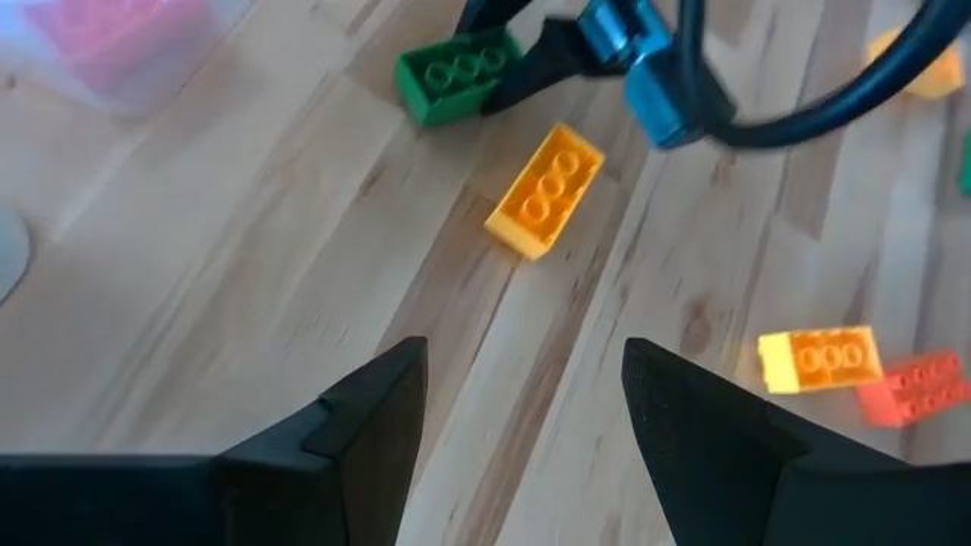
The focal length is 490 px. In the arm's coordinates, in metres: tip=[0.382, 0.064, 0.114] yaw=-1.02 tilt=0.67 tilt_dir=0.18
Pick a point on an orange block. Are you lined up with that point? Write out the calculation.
Orange block: at (534, 211)
Spot straight below the gripper: (436, 389)
Gap right in the picture ≈ 0.043 m
Gap up in the picture ≈ 0.086 m
Picture right, in the arm's axes = (cos(yaw), sin(yaw)) = (cos(-1.02), sin(-1.02)) = (0.523, -0.852)
Picture up, in the arm's axes = (-sin(yaw), cos(yaw)) = (0.852, 0.523)
Move = gap right × picture right + gap up × picture up = 0.043 × (0.523, -0.852) + 0.086 × (0.852, 0.523) = (0.096, 0.008) m
New position = tip + move = (0.382, 0.064) + (0.096, 0.008) = (0.478, 0.072) m
Length of the move = √(0.096² + 0.008²) = 0.096 m
Lined up (within 0.02 m)? 0.096 ≥ 0.02, so no
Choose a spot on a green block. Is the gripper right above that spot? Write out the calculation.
Green block: at (449, 73)
Spot straight below the gripper: (436, 389)
Gap right in the picture ≈ -0.002 m
Gap up in the picture ≈ 0.151 m
Picture right, in the arm's axes = (cos(yaw), sin(yaw)) = (cos(-1.02), sin(-1.02)) = (0.523, -0.852)
Picture up, in the arm's axes = (-sin(yaw), cos(yaw)) = (0.852, 0.523)
Move = gap right × picture right + gap up × picture up = -0.002 × (0.523, -0.852) + 0.151 × (0.852, 0.523) = (0.128, 0.081) m
New position = tip + move = (0.382, 0.064) + (0.128, 0.081) = (0.510, 0.145) m
Length of the move = √(0.128² + 0.081²) = 0.151 m
Lined up (within 0.02 m)? 0.151 ≥ 0.02, so no
